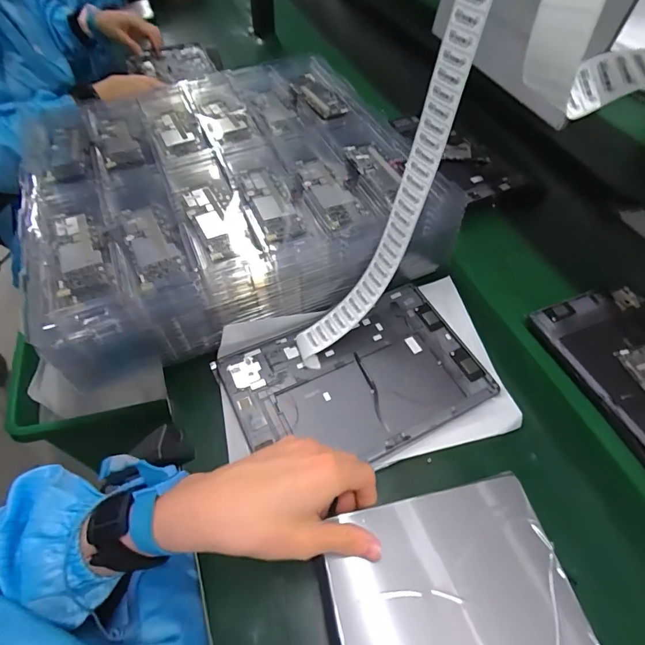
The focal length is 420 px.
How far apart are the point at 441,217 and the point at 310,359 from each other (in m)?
0.208

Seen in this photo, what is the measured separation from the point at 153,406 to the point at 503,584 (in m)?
0.475

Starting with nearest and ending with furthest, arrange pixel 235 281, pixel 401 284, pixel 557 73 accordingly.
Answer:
pixel 557 73 < pixel 235 281 < pixel 401 284

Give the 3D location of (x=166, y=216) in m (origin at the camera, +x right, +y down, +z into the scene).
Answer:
(-0.171, -0.116, 0.460)

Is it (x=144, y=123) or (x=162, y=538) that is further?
(x=144, y=123)

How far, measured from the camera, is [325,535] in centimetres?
28.9

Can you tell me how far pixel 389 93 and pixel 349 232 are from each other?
0.757 metres

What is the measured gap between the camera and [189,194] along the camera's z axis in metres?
0.468

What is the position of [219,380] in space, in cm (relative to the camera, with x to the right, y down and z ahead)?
(-10.7, 6.1, 43.7)

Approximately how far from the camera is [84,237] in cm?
44.2

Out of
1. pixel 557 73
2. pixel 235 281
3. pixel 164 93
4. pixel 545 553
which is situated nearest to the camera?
pixel 557 73

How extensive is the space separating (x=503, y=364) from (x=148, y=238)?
41.2 cm

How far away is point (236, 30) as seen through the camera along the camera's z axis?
3.193 feet

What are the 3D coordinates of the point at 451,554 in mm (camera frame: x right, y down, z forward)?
(95, 171, 310)

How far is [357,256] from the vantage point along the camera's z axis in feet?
1.420

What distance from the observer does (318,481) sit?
0.923ft

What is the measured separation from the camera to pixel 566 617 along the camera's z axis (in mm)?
283

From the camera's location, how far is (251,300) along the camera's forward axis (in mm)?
417

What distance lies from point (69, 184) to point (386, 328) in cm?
40.7

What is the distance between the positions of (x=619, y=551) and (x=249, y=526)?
0.324 metres

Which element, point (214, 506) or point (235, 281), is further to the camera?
point (235, 281)

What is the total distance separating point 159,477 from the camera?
0.294 meters

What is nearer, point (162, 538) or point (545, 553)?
point (162, 538)
